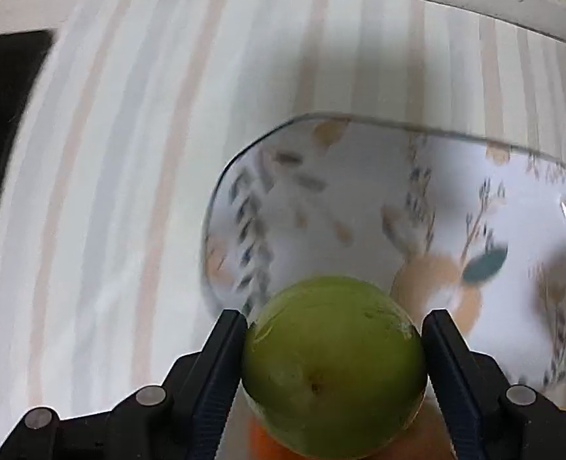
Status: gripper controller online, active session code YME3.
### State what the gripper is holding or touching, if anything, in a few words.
A round green fruit

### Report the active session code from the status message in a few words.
Session code YME3

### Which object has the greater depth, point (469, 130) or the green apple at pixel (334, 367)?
Point (469, 130).

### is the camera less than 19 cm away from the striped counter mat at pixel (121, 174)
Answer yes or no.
No.

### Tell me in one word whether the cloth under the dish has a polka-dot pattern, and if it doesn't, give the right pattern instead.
Striped

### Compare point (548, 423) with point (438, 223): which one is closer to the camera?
Point (548, 423).

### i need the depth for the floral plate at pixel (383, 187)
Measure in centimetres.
24.7 cm.

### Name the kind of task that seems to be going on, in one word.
Pick-and-place

